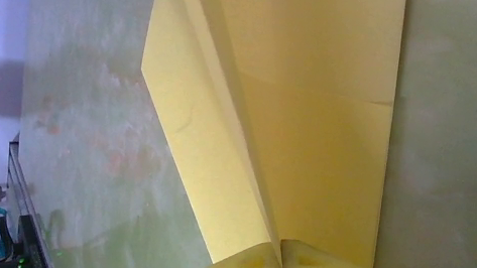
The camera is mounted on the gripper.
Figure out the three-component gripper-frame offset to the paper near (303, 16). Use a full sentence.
In the tool frame, the paper near (303, 16) is offset from the fingertips by 0.005 meters to the right, 0.052 meters up and 0.025 meters forward.
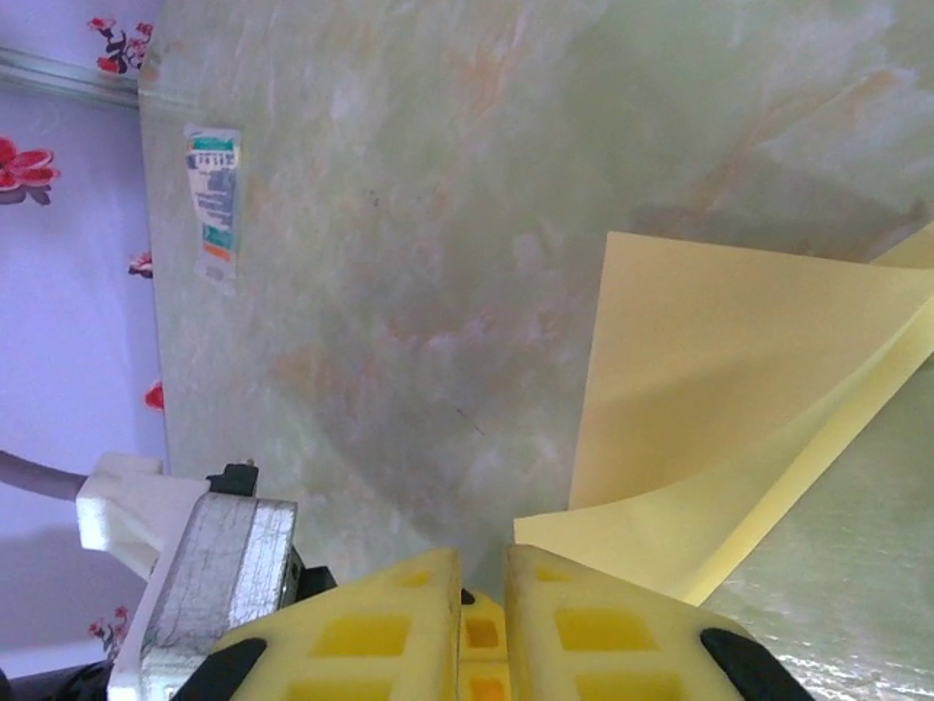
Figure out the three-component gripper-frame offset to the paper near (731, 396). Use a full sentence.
In the tool frame, the paper near (731, 396) is offset from the fingertips by 0.064 meters to the right, 0.002 meters up and 0.056 meters forward.
